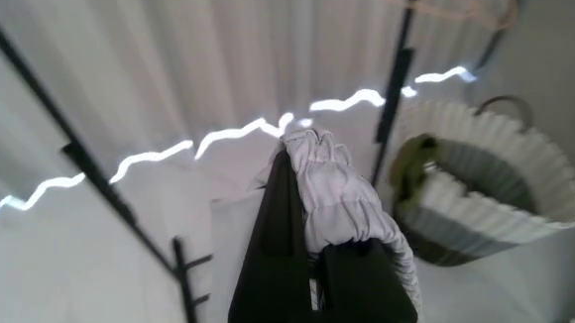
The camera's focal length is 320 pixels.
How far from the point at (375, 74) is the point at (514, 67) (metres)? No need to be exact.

The distance is about 0.62 m.

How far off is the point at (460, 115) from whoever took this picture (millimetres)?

About 1060 mm from the camera.

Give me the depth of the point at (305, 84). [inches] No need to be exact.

About 61 in from the camera.

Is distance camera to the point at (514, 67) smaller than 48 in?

no

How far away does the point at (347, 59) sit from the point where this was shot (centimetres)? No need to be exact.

Close to 156 cm.

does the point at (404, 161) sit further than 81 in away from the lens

no

